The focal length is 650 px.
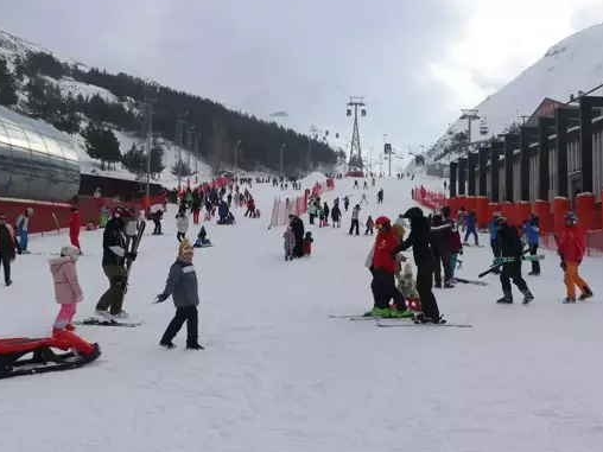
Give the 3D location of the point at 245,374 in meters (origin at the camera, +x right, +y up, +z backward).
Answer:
(-0.55, -1.46, -6.49)

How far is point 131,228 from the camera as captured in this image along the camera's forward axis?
34.5ft

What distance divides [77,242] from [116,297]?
10253 millimetres

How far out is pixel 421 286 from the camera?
886 cm

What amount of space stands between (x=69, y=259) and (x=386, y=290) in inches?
171

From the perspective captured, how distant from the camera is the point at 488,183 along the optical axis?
145ft

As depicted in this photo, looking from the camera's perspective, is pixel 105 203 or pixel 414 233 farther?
pixel 105 203

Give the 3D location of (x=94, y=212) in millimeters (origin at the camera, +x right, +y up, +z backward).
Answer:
(-10142, 644, -32615)

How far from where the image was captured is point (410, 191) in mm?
65036

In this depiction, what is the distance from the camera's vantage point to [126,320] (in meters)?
9.23

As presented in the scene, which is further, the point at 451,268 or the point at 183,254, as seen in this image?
the point at 451,268

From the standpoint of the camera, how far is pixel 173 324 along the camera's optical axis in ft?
25.1

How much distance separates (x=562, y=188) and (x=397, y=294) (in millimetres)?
21032

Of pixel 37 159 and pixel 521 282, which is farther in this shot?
pixel 37 159

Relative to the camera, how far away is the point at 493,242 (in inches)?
597

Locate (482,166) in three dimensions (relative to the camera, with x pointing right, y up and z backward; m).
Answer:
(11.81, 3.87, -42.21)

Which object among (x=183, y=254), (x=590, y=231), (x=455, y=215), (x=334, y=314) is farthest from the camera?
(x=455, y=215)

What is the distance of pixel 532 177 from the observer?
34907mm

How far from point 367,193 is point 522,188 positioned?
2739 cm

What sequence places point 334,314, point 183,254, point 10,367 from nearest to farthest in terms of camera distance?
point 10,367
point 183,254
point 334,314

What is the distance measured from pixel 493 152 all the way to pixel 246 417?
3578 cm

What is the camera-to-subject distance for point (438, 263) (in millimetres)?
12550

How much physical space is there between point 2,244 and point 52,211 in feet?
55.3
